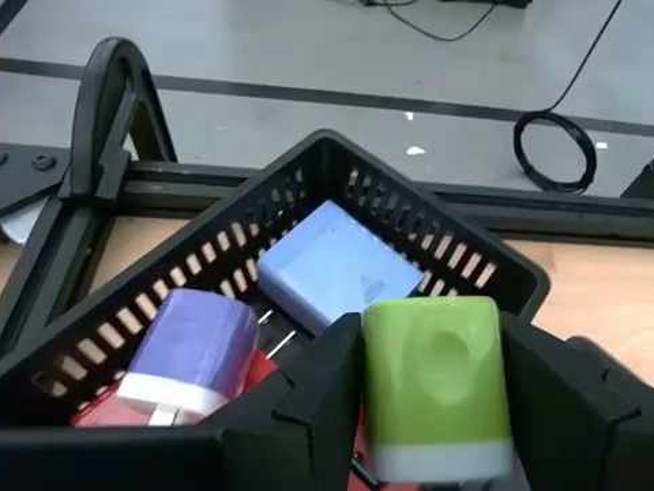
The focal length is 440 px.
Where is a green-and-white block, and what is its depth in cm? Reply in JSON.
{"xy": [433, 385], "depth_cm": 8.3}
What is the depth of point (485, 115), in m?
1.606
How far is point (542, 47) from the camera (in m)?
1.905
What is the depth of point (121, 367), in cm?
14.9
